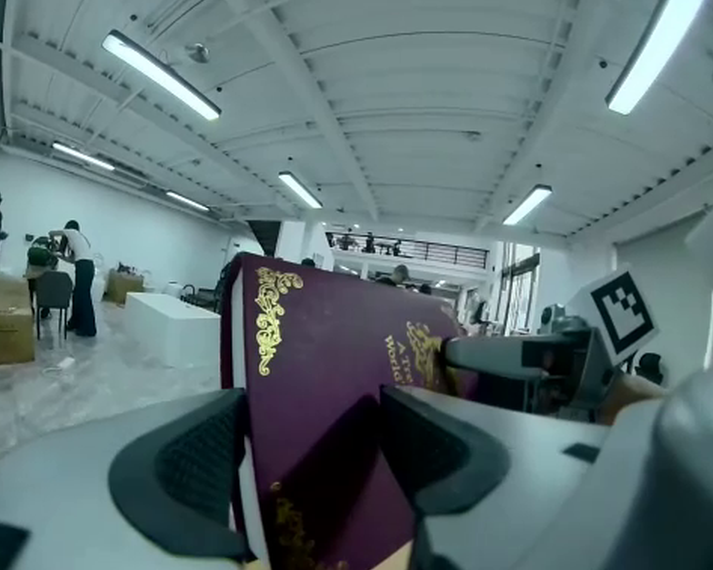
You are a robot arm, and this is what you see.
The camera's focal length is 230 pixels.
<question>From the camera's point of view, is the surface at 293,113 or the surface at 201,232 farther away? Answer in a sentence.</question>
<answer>The surface at 201,232 is farther.</answer>
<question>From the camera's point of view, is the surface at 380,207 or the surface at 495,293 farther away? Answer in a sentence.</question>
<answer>The surface at 495,293 is farther.</answer>
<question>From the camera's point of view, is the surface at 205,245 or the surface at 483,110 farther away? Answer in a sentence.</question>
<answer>The surface at 205,245 is farther.</answer>
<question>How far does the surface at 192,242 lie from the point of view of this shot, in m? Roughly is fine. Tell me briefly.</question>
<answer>About 4.3 meters from the camera.</answer>
